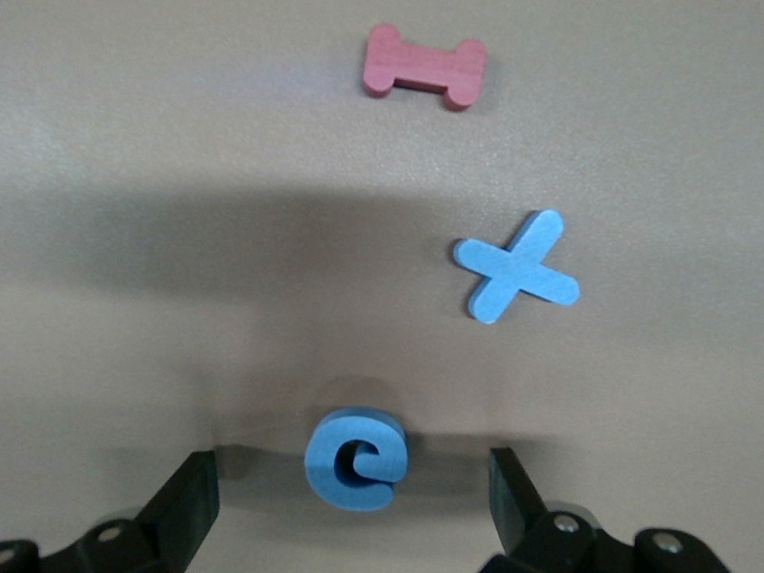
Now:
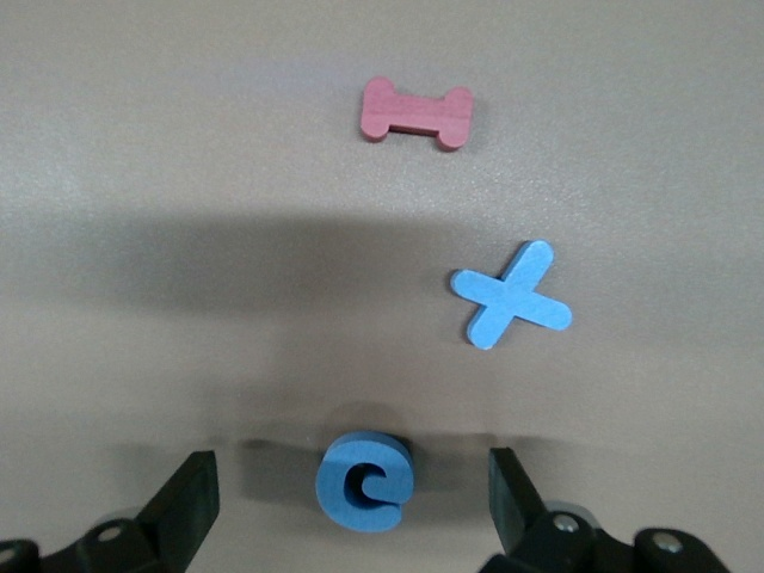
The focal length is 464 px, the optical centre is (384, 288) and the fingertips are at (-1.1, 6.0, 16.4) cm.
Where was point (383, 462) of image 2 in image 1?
[376, 438]
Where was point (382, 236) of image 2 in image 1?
[382, 201]
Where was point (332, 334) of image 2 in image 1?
[328, 308]
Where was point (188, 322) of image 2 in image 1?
[177, 303]
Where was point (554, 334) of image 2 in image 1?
[560, 310]
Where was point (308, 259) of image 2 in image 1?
[303, 226]
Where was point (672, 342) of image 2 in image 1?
[679, 321]
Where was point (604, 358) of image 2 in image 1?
[609, 337]
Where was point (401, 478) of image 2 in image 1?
[394, 455]
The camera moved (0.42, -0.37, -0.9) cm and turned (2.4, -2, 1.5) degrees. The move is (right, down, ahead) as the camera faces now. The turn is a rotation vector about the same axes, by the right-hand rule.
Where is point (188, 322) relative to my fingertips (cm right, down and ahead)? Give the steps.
In image 1: (177, 303)
Lens distortion: small
With the camera's turn undone = (177, 303) rotated by (-2.4, 2, -1.5) degrees = (196, 327)
Shift in x = 196 - 188 = 8 px, too small to triangulate
Depth by eye ≈ 14.8 cm
Right of the camera = (x - centre x) * depth / focal length = (188 - 384) * 14.8 / 464 = -6.3 cm
Down from the camera = (y - centre y) * depth / focal length = (322 - 288) * 14.8 / 464 = 1.1 cm
From the fingertips = (right, down, depth) - fingertips = (-6.3, 1.1, 14.8) - (-1.1, 6.0, 16.4) = (-5.2, -4.9, -1.6) cm
Between the fingers? no
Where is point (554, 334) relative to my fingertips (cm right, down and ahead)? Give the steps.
In image 1: (560, 310)
Lens distortion: small
With the camera's turn undone = (560, 310) rotated by (-2.4, 2, -1.5) degrees = (580, 325)
Shift in x = 580 - 554 = 26 px
Pixels from centre = 580 - 384 = 196 px
Depth = (focal length * move right - pixels from centre * move ahead) / shift = (464 * 0.42 - 196 * (-0.9)) / 26 = (194.88 - (-176.4)) / 26 = 371.28 / 26 = 14.3 cm
Right of the camera = (x - centre x) * depth / focal length = (554 - 384) * 14.3 / 464 = 5.2 cm
Down from the camera = (y - centre y) * depth / focal length = (334 - 288) * 14.3 / 464 = 1.4 cm
From the fingertips = (right, down, depth) - fingertips = (5.2, 1.4, 14.3) - (-1.1, 6.0, 16.4) = (6.3, -4.6, -2.1) cm
Between the fingers? no
